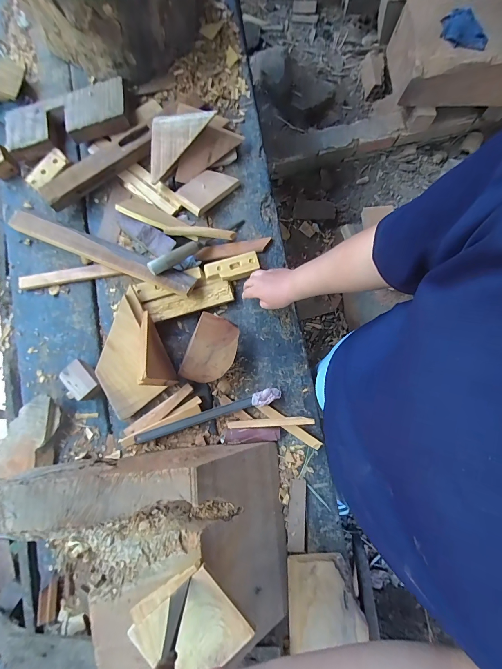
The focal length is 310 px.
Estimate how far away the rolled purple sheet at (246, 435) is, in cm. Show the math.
Edges: (220, 437), (280, 435)
Physical span ~ 12.6 cm
Span in pixels = sqrt((280 - 220)**2 + (437 - 435)**2) = 60 px
Distance = focal length * physical span / span in pixels = 310 * 12.6 / 60 = 65.1 cm
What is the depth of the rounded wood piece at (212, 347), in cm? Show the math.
Edges: (223, 318), (198, 383)
Physical span ~ 14.6 cm
Span in pixels = sqrt((223 - 198)**2 + (383 - 318)**2) = 70 px
Distance = focal length * physical span / span in pixels = 310 * 14.6 / 70 = 64.7 cm
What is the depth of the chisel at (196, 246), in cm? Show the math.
Edges: (150, 270), (244, 222)
Physical span ~ 23.5 cm
Span in pixels = sqrt((244 - 150)**2 + (270 - 222)**2) = 106 px
Distance = focal length * physical span / span in pixels = 310 * 23.5 / 106 = 68.7 cm
